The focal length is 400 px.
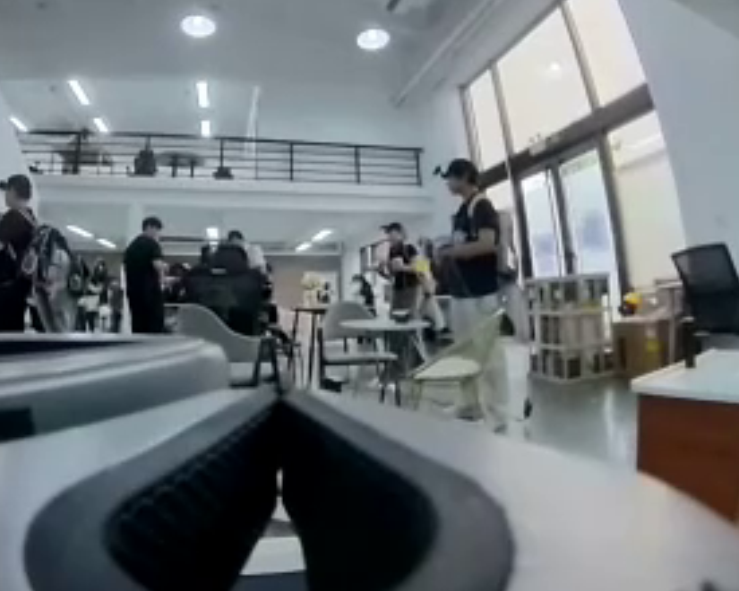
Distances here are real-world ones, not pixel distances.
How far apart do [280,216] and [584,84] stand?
4.871 m

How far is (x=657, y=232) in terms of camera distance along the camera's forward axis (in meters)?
3.887

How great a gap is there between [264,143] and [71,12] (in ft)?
14.195

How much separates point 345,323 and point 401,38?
240.25 inches

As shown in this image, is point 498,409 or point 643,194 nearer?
point 498,409

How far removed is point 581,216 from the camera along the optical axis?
4.807 meters

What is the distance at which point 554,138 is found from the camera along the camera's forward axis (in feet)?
16.151

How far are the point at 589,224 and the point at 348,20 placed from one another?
5.056 m

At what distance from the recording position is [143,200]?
5612mm

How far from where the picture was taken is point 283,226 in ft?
21.899

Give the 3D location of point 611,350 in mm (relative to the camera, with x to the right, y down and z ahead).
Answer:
(2122, 549, 3509)

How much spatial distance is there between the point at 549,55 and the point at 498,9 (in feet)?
3.129

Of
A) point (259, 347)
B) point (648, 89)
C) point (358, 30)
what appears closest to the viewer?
point (259, 347)

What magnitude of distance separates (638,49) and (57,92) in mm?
9067

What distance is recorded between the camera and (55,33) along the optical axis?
15.192 ft

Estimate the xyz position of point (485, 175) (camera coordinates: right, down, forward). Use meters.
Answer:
(1.930, -1.874, 6.420)

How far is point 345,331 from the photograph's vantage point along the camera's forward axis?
260.5 centimetres

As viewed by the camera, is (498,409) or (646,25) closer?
(498,409)

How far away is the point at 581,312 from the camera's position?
135.11 inches

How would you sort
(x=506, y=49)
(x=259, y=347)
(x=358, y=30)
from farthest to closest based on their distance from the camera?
(x=358, y=30) → (x=506, y=49) → (x=259, y=347)

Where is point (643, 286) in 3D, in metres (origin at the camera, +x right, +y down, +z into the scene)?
(2.913, 0.020, 4.103)

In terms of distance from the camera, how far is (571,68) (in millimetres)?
4494

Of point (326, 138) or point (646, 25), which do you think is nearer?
point (646, 25)
